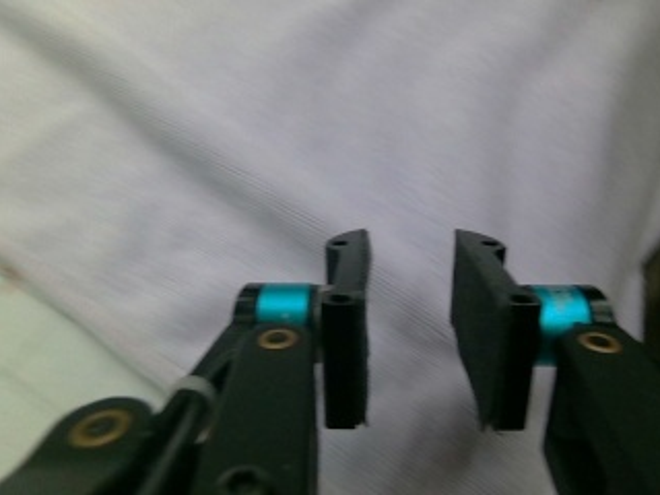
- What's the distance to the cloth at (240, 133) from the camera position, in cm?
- 17.5 cm
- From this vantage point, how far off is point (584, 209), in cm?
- 15.1 cm
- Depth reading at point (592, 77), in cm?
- 17.9 cm
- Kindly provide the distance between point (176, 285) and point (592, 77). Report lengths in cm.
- 18.2 cm
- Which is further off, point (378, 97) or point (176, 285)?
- point (378, 97)
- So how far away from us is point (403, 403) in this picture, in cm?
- 12.1 cm
